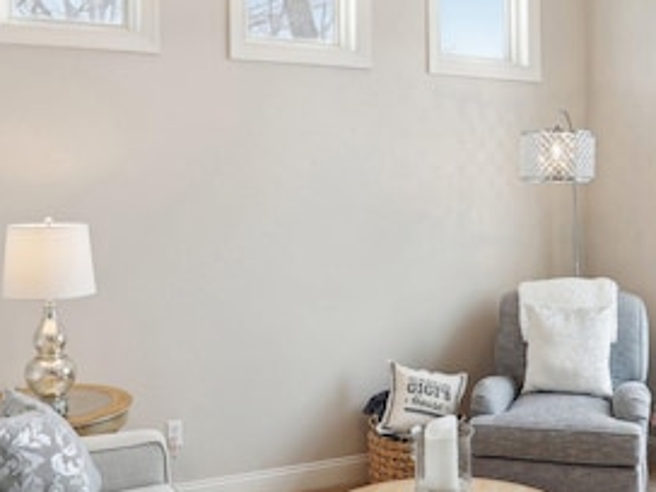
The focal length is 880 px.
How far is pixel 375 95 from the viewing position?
4.29 metres

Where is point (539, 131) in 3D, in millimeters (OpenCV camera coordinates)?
(1083, -587, 4368)

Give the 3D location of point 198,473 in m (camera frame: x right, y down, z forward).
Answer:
(-0.55, 1.00, 4.04)

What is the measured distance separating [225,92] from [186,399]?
4.49ft

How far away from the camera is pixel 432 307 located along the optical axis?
14.8 feet

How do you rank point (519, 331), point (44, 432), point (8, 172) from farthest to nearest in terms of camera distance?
point (519, 331), point (8, 172), point (44, 432)

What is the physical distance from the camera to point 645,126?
14.5 feet

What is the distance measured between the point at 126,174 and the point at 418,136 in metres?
1.45

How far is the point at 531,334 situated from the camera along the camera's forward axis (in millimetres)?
4180

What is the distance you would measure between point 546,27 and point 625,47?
45 centimetres

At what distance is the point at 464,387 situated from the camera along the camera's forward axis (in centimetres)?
415

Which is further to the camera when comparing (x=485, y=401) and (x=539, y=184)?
(x=539, y=184)

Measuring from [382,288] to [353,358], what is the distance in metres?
0.37

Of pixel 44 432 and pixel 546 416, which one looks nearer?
pixel 44 432

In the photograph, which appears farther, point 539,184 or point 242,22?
point 539,184

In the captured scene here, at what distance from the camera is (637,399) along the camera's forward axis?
3.72 metres

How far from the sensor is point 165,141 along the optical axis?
3899 mm

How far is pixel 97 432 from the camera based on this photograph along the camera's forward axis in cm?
328

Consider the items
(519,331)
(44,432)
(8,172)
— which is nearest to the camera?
(44,432)

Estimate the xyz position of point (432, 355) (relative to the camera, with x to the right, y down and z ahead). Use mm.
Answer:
(547, 556, 4512)

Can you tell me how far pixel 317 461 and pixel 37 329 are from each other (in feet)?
4.65

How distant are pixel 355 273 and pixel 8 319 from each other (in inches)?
60.6

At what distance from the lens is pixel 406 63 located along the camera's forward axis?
4.35 metres
